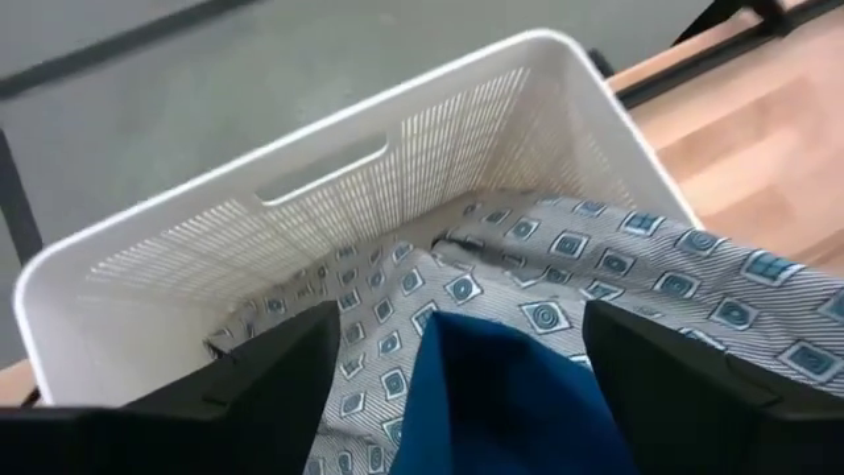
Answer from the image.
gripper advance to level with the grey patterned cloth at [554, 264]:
0.144 metres
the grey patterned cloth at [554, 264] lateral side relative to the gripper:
right
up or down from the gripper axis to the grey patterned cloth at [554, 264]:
down
